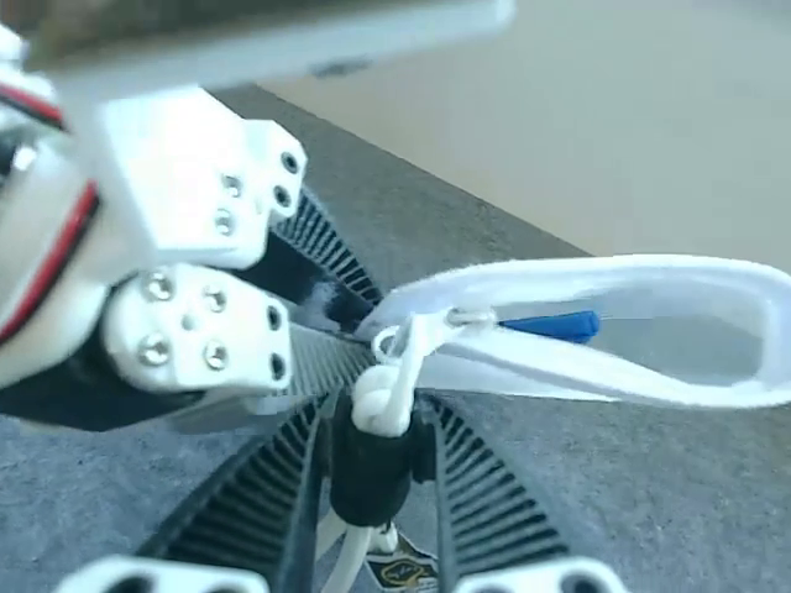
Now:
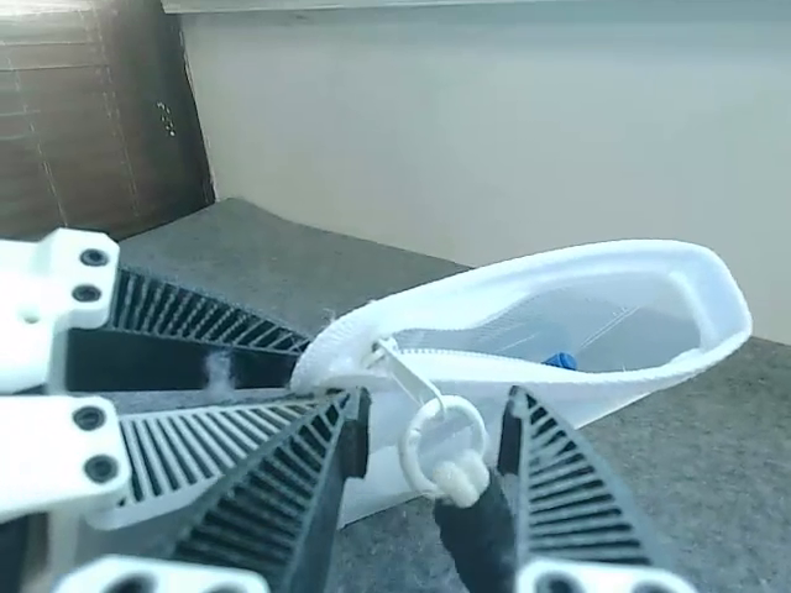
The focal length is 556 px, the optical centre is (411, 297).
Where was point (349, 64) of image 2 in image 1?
out of view
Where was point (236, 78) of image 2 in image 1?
out of view
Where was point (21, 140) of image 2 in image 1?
out of view
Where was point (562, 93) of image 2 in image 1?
[582, 32]
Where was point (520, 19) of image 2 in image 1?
out of view
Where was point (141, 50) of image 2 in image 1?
out of view
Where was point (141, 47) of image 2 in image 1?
out of view
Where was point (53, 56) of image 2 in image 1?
out of view
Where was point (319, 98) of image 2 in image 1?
out of view
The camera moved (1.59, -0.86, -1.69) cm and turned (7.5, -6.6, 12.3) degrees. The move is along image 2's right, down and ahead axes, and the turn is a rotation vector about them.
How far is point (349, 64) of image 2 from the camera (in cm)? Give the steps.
Match in image 1: out of view, so can't triangulate
Depth: about 53.7 cm
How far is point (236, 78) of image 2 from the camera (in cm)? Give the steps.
Match in image 1: out of view, so can't triangulate
Depth: about 63.4 cm
